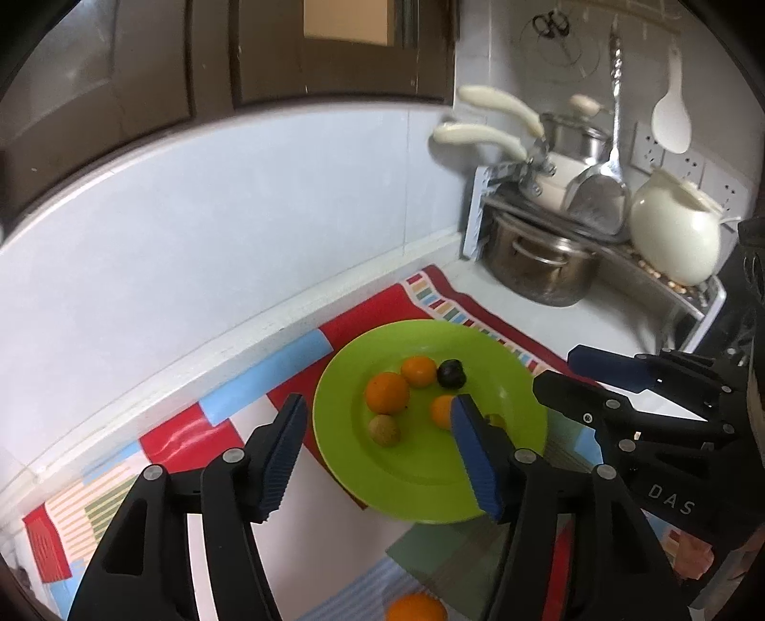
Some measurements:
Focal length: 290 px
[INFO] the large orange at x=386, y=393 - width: 3.9 cm
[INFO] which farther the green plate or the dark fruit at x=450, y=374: The dark fruit
